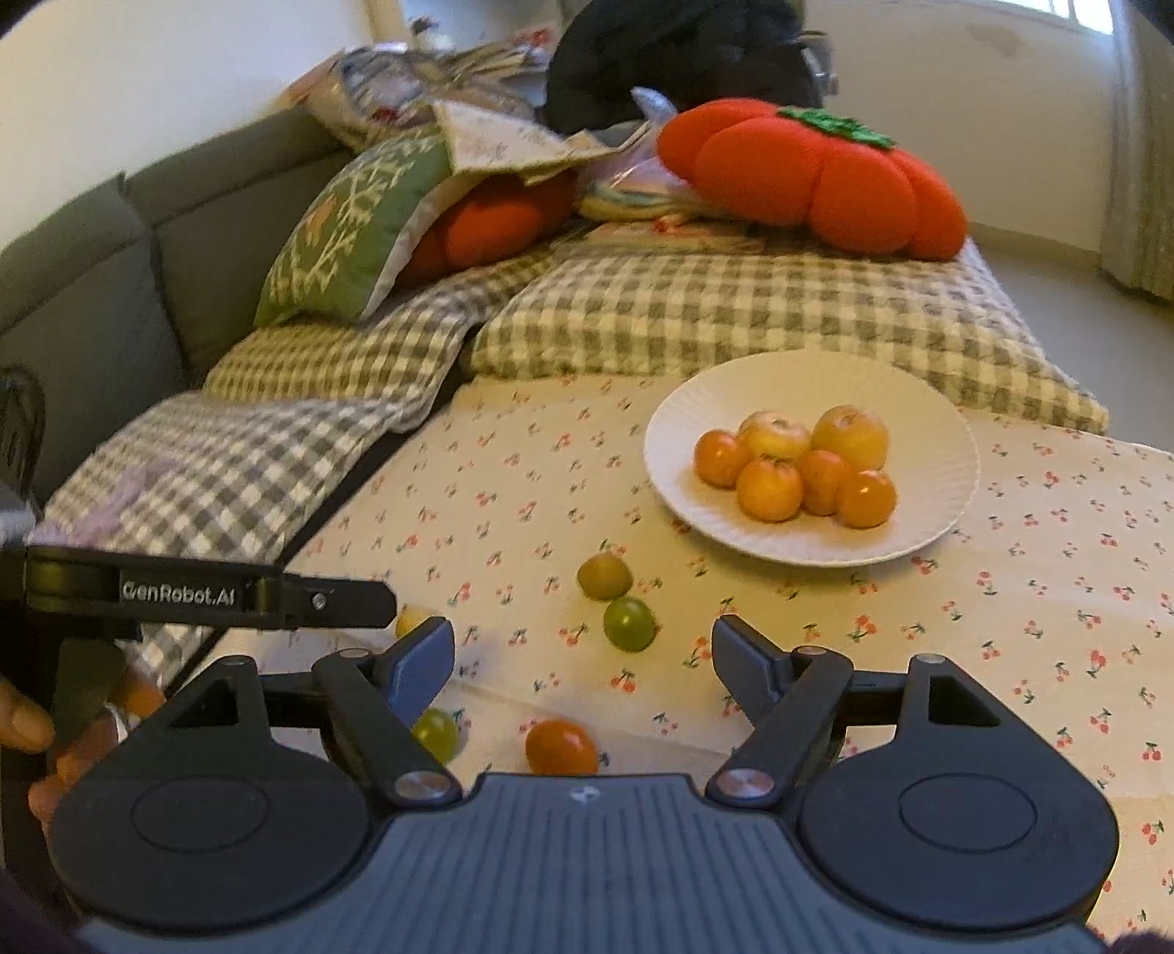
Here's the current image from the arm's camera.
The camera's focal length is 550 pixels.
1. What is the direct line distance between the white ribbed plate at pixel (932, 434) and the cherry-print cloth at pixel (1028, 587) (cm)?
11.8cm
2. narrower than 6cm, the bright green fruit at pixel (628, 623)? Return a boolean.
true
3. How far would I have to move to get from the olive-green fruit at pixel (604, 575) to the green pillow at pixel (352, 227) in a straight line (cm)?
51.0cm
